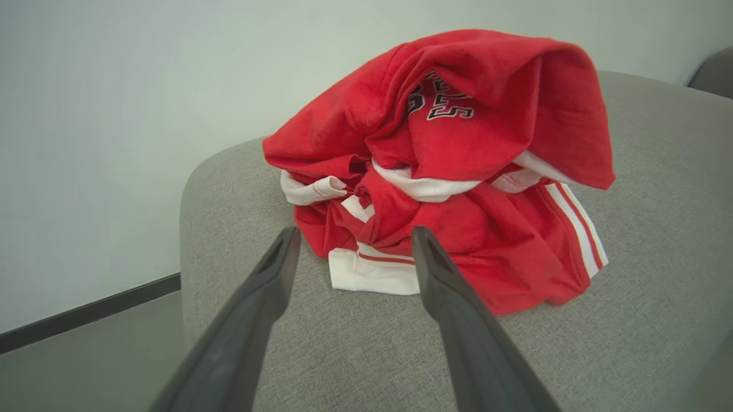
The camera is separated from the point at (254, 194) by 0.281 m.
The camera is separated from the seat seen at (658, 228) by 0.232 m.
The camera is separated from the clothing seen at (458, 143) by 0.133 m.
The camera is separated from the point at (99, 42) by 0.332 m.
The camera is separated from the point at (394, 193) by 0.142 m.
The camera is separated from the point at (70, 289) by 0.516 m.
